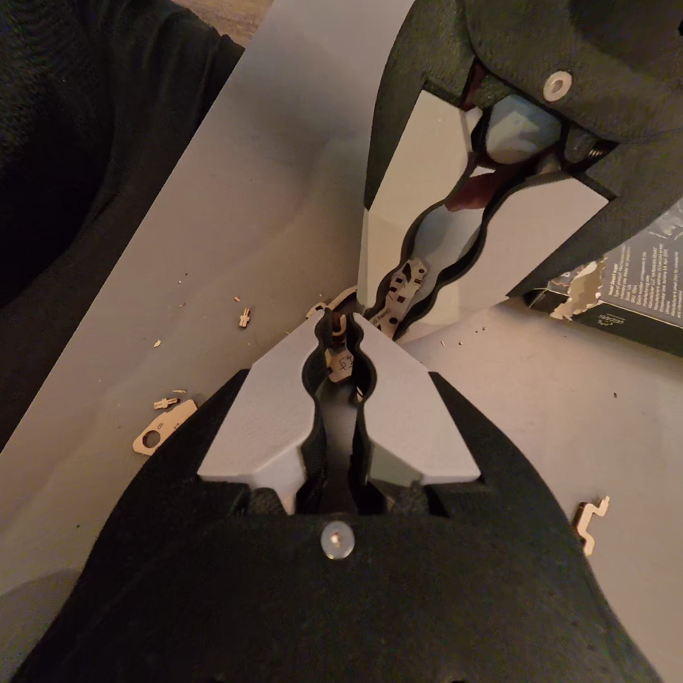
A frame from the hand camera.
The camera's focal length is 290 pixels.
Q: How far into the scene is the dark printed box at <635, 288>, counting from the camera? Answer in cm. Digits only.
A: 15.6
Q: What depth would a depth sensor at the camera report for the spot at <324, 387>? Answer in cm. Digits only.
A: 15.6
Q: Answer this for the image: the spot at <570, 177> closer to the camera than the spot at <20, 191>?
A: Yes
